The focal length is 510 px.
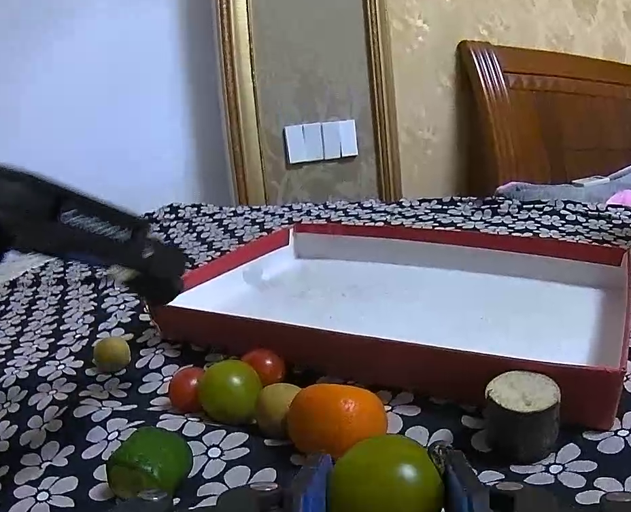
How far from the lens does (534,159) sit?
4.184 ft

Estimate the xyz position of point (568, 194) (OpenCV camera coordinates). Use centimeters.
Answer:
(63.7, -17.7, 118.4)

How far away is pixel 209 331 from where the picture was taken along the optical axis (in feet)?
1.066

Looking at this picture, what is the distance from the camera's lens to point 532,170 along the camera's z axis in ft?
4.162

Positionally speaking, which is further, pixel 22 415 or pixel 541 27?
pixel 541 27

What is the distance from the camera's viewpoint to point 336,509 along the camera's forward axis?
118mm

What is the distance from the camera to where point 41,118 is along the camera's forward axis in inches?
40.53

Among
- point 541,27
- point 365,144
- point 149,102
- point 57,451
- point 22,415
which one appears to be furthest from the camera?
point 541,27

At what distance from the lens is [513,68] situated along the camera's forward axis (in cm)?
127.9

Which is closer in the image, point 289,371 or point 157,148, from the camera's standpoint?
point 289,371

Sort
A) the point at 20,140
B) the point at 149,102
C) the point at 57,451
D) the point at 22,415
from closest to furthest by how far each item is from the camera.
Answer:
the point at 57,451, the point at 22,415, the point at 20,140, the point at 149,102

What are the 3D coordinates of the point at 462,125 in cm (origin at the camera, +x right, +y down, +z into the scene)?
(39.0, -36.8, 133.3)

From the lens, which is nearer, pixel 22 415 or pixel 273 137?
pixel 22 415

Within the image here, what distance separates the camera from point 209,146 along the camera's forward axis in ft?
3.963

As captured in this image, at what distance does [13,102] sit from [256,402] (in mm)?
1099

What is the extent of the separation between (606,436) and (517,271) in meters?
0.205

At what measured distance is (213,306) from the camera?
16.21 inches

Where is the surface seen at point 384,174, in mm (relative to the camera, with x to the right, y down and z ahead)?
(167, -205, 1253)

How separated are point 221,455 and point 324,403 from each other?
6.1 centimetres

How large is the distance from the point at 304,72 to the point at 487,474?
1.109 m

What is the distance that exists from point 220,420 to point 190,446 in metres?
0.024

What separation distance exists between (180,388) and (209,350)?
0.074 meters

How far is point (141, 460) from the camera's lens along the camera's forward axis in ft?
0.608
